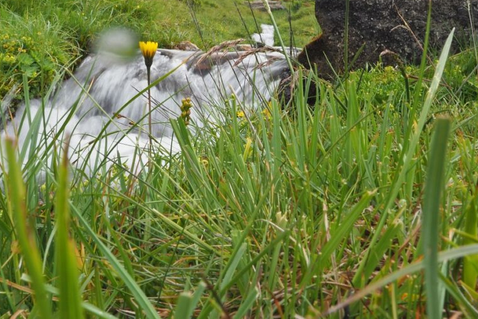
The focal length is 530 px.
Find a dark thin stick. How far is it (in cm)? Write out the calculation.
Location: (196, 22)
Endpoints: (188, 0), (206, 48)
Size in the image = √((206 - 188)² + (48 - 0)²) = 51 px
Physical size ≈ 20.0 cm
Distance from the camera = focal length · physical size / size in the image = 530 · 20.0 / 51 = 207.8 cm
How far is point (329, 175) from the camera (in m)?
1.568
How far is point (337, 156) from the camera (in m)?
1.633
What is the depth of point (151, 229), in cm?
150.3
